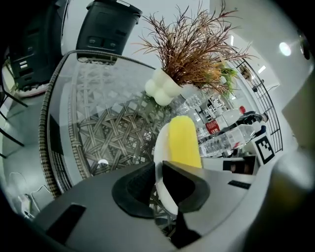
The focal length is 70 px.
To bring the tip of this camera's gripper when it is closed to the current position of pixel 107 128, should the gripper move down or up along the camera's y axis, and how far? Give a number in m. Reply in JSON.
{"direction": "up", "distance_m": 0.047}

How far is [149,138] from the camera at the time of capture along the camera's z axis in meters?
0.16

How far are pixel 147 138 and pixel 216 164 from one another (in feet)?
0.51

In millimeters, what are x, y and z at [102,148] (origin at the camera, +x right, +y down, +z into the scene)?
(-88, 36, 96)

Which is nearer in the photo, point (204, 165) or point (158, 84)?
point (204, 165)

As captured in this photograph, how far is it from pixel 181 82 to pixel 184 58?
59 mm

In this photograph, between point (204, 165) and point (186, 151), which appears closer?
point (186, 151)

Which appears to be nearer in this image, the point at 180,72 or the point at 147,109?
the point at 180,72

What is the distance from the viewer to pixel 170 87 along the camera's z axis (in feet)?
0.56

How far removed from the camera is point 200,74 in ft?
0.42

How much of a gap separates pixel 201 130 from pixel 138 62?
1.543 feet

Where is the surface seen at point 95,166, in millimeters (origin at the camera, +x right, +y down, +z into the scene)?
(-90, 59, 78)

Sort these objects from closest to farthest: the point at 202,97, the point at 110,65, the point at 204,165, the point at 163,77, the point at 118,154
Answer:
1. the point at 118,154
2. the point at 204,165
3. the point at 163,77
4. the point at 110,65
5. the point at 202,97

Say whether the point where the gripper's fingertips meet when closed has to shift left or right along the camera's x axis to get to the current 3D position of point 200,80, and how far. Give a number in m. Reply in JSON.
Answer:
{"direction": "right", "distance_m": 0.086}

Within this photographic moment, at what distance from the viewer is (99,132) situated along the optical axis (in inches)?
4.04

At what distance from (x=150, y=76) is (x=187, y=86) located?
0.694ft

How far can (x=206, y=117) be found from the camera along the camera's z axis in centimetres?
394.6

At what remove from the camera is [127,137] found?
0.13m

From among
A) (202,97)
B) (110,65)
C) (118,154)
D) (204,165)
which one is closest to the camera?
(118,154)

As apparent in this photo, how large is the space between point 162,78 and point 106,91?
0.443ft

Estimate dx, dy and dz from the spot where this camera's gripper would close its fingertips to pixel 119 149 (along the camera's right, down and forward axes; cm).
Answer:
(-7.5, -1.3, 0.2)

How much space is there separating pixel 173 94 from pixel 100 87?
0.593 ft

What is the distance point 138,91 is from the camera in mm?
210

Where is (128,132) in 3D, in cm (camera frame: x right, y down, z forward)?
(-5.8, 1.4, 13.7)

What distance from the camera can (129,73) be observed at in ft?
0.72

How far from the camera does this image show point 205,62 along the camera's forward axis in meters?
0.10

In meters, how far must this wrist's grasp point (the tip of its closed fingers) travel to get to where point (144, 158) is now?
0.04
